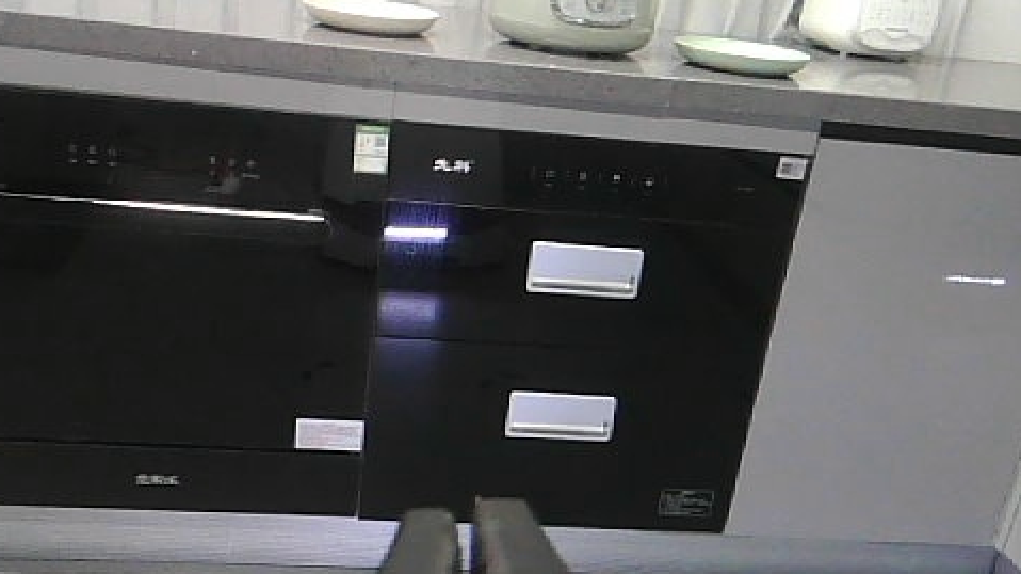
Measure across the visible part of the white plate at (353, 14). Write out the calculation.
True size ≈ 18.3 cm
Edges: (302, 8), (434, 24)
Size in pixels = √((434 − 302)² + (24 − 8)²) = 133 px
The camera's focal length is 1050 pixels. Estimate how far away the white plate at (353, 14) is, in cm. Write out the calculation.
Distance from the camera = focal length × true size / size in pixels = 1050 × 18.3 / 133 = 144.5 cm
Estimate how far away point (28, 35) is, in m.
1.30
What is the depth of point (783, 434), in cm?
166.0
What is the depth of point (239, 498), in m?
1.59
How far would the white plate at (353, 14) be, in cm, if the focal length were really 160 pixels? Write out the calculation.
Distance from the camera = focal length × true size / size in pixels = 160 × 18.3 / 133 = 22.0 cm
